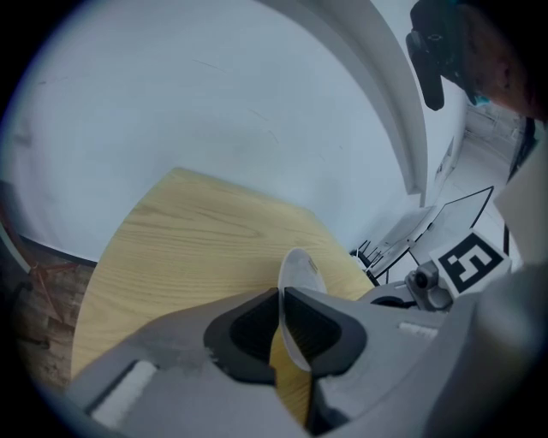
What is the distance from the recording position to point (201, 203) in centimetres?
25.9

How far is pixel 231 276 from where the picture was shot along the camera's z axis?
0.576 feet

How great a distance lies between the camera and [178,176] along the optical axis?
11.38 inches

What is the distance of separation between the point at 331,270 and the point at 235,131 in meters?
0.461

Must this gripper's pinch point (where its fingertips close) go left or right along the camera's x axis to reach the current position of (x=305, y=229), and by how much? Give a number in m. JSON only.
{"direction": "right", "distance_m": 0.085}

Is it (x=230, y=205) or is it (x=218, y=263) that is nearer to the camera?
(x=218, y=263)

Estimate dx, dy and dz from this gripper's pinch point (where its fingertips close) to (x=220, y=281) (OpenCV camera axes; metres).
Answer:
(-0.085, 0.030, 0.052)

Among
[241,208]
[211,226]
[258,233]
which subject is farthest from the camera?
[241,208]

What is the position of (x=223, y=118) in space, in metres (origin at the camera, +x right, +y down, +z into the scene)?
(-0.144, -0.284, 0.287)

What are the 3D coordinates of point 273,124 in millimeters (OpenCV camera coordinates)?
(-8, -295, 340)

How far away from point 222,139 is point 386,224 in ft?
5.170

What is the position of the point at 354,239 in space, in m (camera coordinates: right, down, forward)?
(0.669, 0.162, 1.010)

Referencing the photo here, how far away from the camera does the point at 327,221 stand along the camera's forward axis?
0.708 metres

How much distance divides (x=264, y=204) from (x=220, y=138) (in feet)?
0.783

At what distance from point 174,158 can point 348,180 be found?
2.341ft

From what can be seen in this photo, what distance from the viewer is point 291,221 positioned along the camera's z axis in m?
0.401

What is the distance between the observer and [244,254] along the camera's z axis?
0.716 feet

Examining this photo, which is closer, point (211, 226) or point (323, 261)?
point (211, 226)

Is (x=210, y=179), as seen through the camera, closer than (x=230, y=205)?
No

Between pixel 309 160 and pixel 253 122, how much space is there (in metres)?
0.243

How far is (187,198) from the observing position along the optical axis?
0.805 feet

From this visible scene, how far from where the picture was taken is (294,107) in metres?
0.320

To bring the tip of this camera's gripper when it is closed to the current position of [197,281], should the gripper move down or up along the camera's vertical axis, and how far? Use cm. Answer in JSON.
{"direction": "down", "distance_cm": 2.5}

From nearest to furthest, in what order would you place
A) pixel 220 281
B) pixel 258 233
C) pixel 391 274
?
pixel 220 281
pixel 258 233
pixel 391 274

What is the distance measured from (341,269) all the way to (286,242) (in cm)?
17.6

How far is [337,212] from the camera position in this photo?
27.48 inches

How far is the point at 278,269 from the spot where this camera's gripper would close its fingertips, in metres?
0.123
